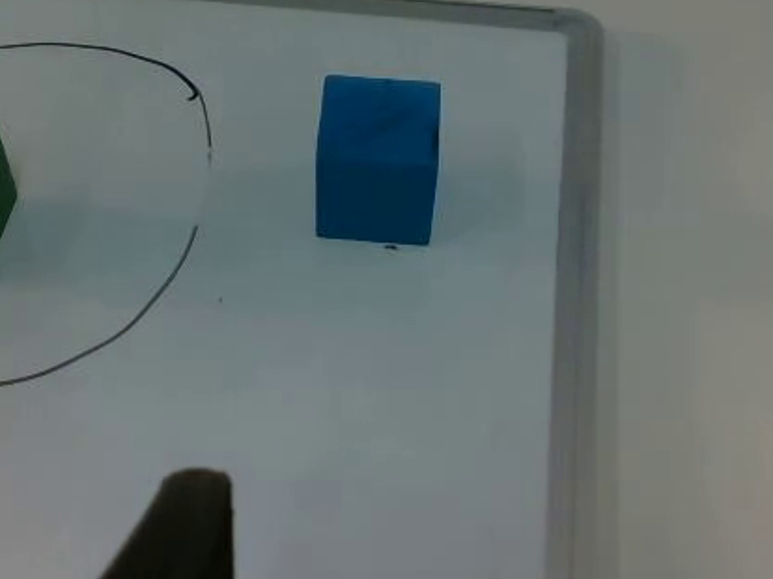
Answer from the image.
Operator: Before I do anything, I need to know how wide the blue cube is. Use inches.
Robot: 1.8
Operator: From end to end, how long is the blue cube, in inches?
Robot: 2.6
